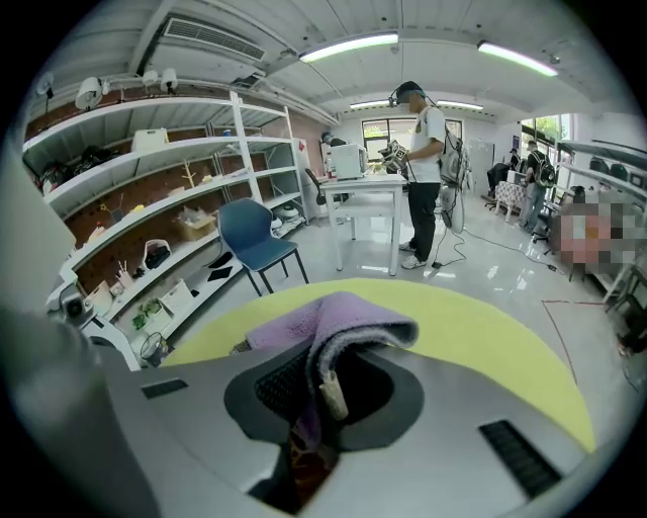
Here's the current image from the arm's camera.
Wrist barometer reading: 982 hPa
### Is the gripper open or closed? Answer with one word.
Closed

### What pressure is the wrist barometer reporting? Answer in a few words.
982 hPa

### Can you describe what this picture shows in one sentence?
A wide fisheye view of a bright workshop-like room shows a purple and grey cloth at the gripper in front of a rounded table, with shelves, a chair and several people beyond.

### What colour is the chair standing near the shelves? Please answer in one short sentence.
The chair is blue.

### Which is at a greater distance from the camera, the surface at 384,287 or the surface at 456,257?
the surface at 456,257

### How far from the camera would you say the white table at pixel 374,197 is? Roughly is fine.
1.5 m

